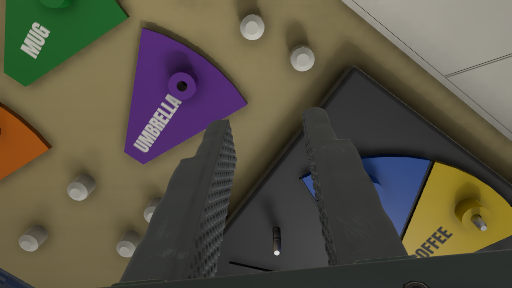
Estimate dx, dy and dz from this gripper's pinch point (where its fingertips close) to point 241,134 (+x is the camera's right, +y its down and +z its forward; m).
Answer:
(-0.017, -0.003, 0.081)

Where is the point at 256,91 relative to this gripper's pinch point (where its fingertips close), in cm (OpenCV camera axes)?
(-0.6, -3.2, 7.0)

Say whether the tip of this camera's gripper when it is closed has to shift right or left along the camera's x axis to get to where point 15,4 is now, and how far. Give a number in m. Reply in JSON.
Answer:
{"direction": "left", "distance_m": 0.162}

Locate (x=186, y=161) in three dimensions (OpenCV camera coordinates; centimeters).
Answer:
(-2.8, 0.7, 16.1)

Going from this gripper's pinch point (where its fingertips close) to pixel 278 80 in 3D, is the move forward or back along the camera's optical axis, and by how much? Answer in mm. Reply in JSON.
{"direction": "forward", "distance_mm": 67}

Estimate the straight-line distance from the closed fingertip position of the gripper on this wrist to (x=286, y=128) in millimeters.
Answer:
80

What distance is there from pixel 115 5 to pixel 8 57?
0.084m

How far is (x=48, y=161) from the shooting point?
30.3 centimetres

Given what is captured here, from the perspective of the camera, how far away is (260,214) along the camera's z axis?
0.291 metres

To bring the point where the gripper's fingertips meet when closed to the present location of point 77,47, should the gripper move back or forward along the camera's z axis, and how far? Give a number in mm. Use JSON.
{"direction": "forward", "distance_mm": 60}

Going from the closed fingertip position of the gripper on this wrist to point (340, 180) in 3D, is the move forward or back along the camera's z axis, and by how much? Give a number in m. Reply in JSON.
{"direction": "back", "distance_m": 0.080}

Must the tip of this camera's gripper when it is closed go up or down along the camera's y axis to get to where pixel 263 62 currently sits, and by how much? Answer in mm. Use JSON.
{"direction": "up", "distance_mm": 51}

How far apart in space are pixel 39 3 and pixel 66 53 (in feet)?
0.112

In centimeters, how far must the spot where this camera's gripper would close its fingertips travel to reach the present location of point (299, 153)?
7.0

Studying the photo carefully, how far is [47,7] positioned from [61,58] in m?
0.033

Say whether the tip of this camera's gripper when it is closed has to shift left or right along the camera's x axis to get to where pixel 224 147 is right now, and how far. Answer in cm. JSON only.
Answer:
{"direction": "left", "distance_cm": 2.0}

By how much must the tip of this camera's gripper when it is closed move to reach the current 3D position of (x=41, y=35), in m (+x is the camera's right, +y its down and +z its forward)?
(-0.148, -0.067, 0.058)

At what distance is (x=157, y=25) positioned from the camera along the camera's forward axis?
26.6cm

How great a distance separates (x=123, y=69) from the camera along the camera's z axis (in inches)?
10.90

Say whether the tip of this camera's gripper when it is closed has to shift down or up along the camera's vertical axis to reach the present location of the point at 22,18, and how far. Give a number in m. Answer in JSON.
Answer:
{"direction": "up", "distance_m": 0.078}
